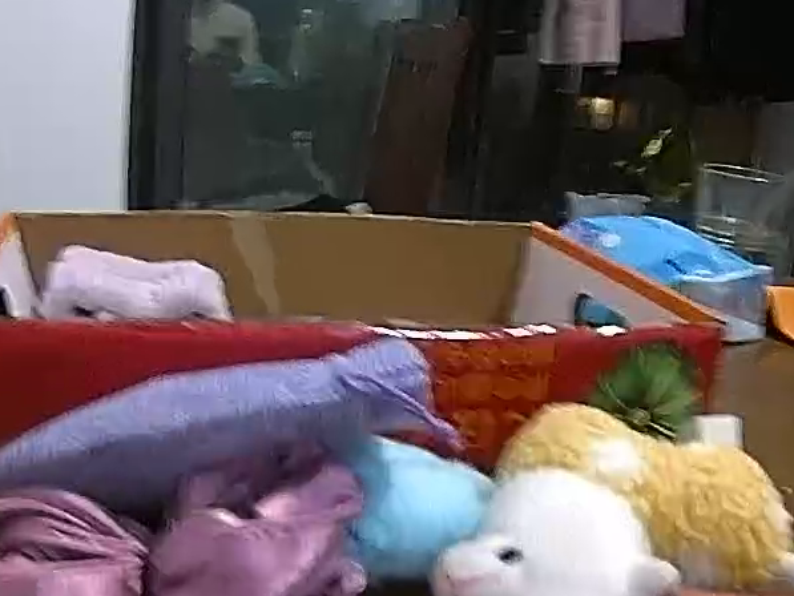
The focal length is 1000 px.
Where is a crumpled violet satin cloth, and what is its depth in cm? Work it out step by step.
Location: (193, 562)
Edge pixels: (149, 578), (347, 533)
Apparent span = √((347 - 149)² + (578 - 533)²) = 203 px
Real span ≈ 5.9 cm
Depth = focal length · real span / apparent span = 1000 · 5.9 / 203 = 29.1 cm
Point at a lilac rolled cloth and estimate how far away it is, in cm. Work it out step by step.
Location: (134, 284)
Edge pixels: (43, 282), (226, 287)
Apparent span = √((226 - 43)² + (287 - 282)²) = 183 px
Real span ≈ 10.2 cm
Depth = focal length · real span / apparent span = 1000 · 10.2 / 183 = 55.7 cm
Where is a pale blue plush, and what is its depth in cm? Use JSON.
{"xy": [411, 495], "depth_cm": 32.1}
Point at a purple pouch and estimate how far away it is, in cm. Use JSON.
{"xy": [204, 422], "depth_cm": 28.3}
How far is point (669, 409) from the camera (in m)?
0.42
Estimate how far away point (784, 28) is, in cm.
325.5
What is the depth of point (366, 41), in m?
2.11
